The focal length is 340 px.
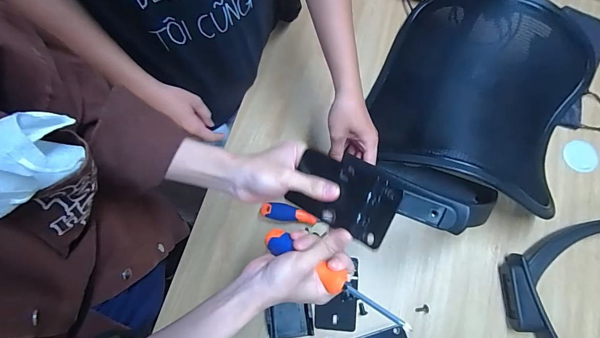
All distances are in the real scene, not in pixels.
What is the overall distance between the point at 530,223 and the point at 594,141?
0.240 metres

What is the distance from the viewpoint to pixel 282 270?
35.3 cm

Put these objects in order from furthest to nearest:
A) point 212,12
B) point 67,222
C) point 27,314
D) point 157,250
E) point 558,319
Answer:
1. point 558,319
2. point 157,250
3. point 212,12
4. point 67,222
5. point 27,314

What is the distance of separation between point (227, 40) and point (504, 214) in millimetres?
606

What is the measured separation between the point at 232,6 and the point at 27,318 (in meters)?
0.429

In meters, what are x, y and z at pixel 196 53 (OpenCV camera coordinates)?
(-0.161, -0.180, 0.525)

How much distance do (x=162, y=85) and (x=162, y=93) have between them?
0.52 inches

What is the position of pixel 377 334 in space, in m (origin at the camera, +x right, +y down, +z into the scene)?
(0.136, 0.290, 0.591)

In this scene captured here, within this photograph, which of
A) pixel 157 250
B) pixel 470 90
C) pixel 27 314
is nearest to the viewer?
pixel 27 314

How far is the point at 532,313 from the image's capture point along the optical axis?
1.893 feet

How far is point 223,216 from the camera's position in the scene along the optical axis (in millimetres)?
651

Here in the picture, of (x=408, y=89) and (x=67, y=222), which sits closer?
(x=67, y=222)

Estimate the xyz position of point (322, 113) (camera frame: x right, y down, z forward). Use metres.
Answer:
(0.048, -0.117, 0.717)

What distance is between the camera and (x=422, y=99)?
711 mm

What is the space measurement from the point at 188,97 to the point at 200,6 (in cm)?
16.9

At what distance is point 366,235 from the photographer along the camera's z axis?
0.358 metres

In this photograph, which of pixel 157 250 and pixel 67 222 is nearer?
pixel 67 222

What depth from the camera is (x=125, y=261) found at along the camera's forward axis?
43.9 cm

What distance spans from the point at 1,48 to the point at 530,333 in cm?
79.3

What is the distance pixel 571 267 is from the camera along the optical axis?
2.006 ft

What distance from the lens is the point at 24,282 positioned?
0.808 ft

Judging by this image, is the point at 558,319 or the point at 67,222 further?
the point at 558,319

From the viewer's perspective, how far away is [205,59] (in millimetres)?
544
